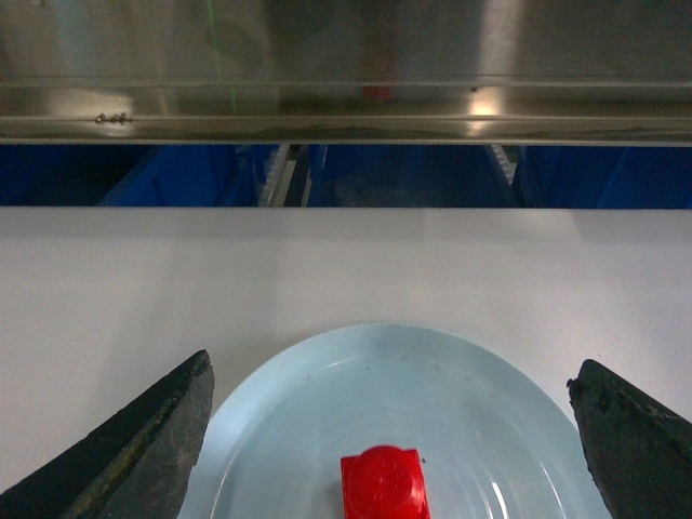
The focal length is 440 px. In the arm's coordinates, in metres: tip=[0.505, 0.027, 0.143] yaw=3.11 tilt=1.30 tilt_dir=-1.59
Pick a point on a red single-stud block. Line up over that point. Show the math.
Red single-stud block: pixel (386, 490)
Going straight down, the gripper lands at: (385, 468)
Error right in the image ≈ 0.000 m
Error up in the image ≈ -0.006 m
Image right, in the arm's axes = (cos(yaw), sin(yaw)) = (cos(3.11), sin(3.11)) = (-1.000, 0.032)
Image up, in the arm's axes = (-sin(yaw), cos(yaw)) = (-0.032, -1.000)
Move = error right × image right + error up × image up = 0.000 × (-1.000, 0.032) + (-0.006) × (-0.032, -1.000) = (0.000, 0.006) m
New position = tip + move = (0.505, 0.027) + (0.000, 0.006) = (0.505, 0.033) m
Length of the move = √(0.000² + 0.006²) = 0.006 m
Already lined up (within 0.02 m)? 0.006 < 0.02, so yes
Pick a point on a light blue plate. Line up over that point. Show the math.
Light blue plate: pixel (357, 390)
Going straight down, the gripper lands at: (385, 468)
Error right in the image ≈ -0.012 m
Error up in the image ≈ 0.058 m
Image right, in the arm's axes = (cos(yaw), sin(yaw)) = (cos(3.11), sin(3.11)) = (-1.000, 0.032)
Image up, in the arm's axes = (-sin(yaw), cos(yaw)) = (-0.032, -1.000)
Move = error right × image right + error up × image up = -0.012 × (-1.000, 0.032) + 0.058 × (-0.032, -1.000) = (0.010, -0.058) m
New position = tip + move = (0.505, 0.027) + (0.010, -0.058) = (0.515, -0.031) m
Length of the move = √(0.010² + (-0.058)²) = 0.059 m
Already lined up (within 0.02 m)? 0.059 ≥ 0.02, so no
